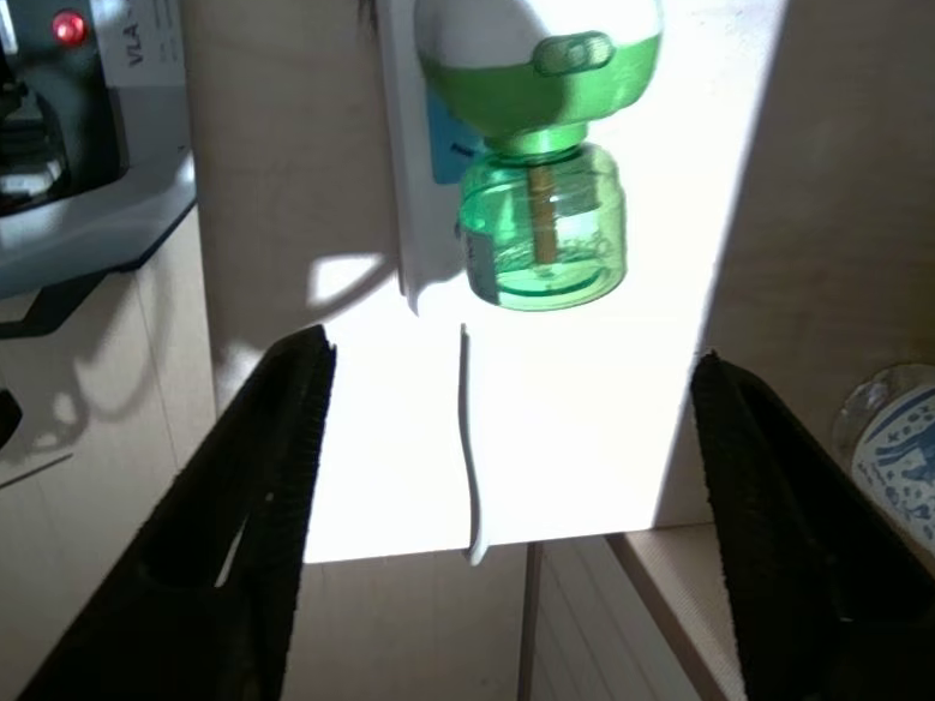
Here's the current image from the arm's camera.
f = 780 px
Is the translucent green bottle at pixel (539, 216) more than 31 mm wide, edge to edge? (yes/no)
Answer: Yes
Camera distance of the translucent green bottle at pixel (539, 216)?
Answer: Around 199 mm
